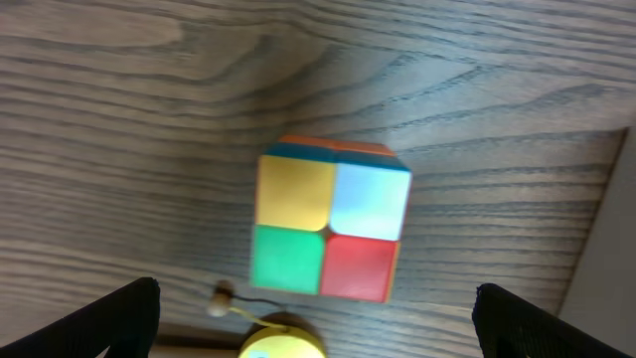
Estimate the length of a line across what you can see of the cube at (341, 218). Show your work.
Physical size ≈ 4.9 cm
Edge pixels: (255, 209), (401, 225)
Size in the image = √((401 − 255)² + (225 − 209)²) = 147 px
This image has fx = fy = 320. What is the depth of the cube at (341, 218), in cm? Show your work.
Depth = focal length × physical size ÷ size in the image = 320 × 4.9 ÷ 147 = 10.7 cm
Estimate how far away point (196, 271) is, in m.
0.176
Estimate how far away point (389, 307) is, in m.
0.173
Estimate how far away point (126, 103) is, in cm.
15.5
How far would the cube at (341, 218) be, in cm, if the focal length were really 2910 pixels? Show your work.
Depth = focal length × physical size ÷ size in the image = 2910 × 4.9 ÷ 147 = 97.0 cm
